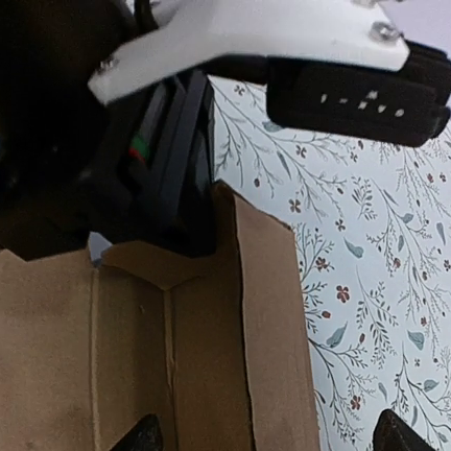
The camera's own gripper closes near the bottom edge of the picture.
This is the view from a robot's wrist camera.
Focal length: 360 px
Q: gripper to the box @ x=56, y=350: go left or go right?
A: Left, as far as I can tell.
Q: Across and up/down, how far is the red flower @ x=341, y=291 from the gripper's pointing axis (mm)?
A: The gripper should go 73 millimetres to the right and 86 millimetres down.
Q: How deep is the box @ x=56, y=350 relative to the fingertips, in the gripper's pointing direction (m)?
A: Roughly 0.068 metres.
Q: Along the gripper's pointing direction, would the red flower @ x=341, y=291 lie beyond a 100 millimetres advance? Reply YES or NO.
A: YES
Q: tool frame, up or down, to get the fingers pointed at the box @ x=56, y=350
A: To aim directly at the box @ x=56, y=350, the end effector must shift, in its own frame, down.
